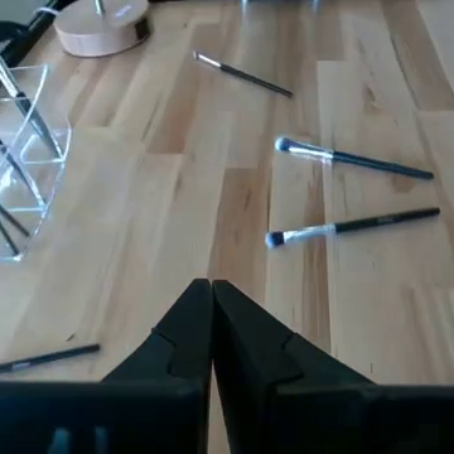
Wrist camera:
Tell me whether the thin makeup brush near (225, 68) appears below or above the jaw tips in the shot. above
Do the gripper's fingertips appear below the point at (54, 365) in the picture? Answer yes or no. no
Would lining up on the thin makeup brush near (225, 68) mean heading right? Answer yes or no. yes
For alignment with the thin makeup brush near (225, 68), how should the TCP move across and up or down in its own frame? right: 4.4 centimeters; up: 7.2 centimeters
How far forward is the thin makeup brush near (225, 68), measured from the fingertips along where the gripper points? 43.9 centimeters
